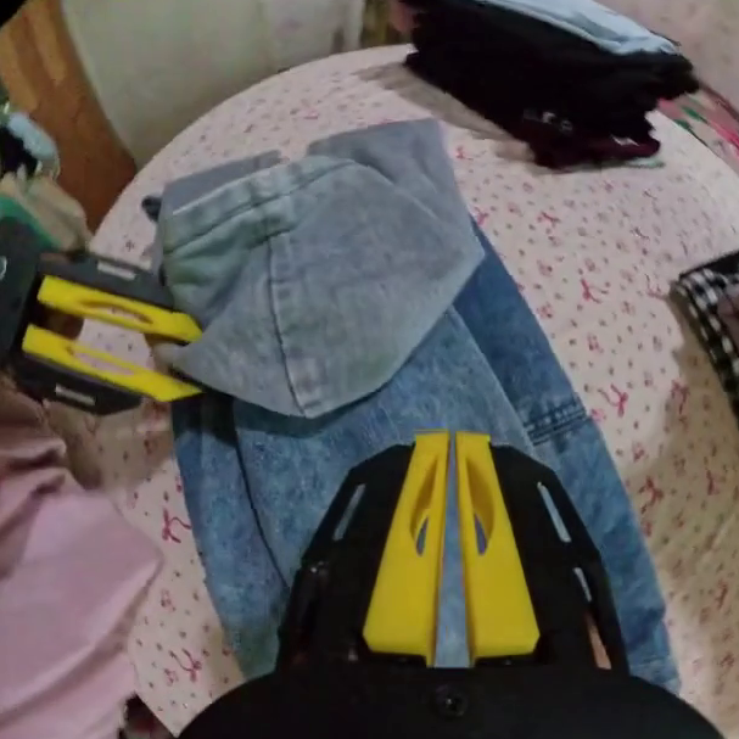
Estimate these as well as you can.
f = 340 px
1. Of the spot at pixel (648, 556) and the spot at pixel (575, 304), is the latter farther from the camera?
yes
2. From this vantage point, how far off is the spot at pixel (599, 396)?
30.5 cm
3. How far is the spot at pixel (729, 401) from where the picture was taken?
28.1 cm
4. What's the camera's distance to the spot at pixel (175, 492)?
31.2 cm
5. I'd like to know the distance between the spot at pixel (648, 556) and the spot at pixel (599, 396).
17.4 cm
